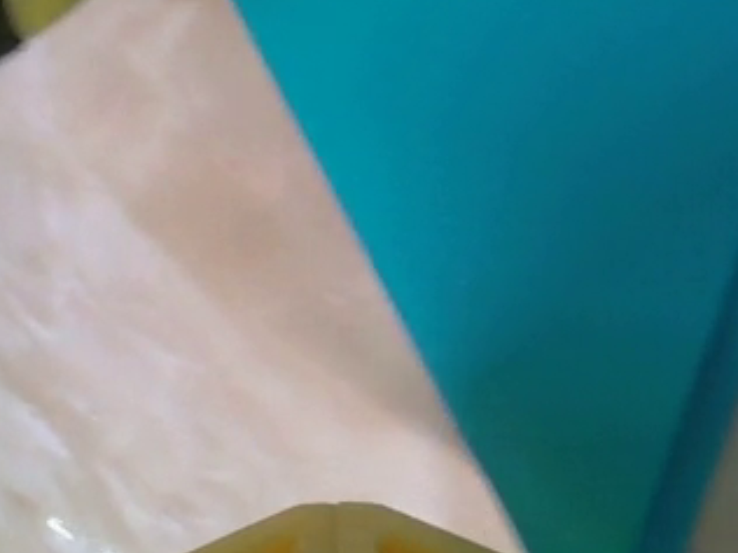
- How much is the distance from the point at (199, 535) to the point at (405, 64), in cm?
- 8.5cm
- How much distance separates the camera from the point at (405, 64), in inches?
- 3.6in
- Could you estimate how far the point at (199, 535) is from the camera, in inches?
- 5.6in
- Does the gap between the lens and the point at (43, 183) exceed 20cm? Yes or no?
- no
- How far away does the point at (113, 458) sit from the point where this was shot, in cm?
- 15.0cm
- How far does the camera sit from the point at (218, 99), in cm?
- 10.8cm
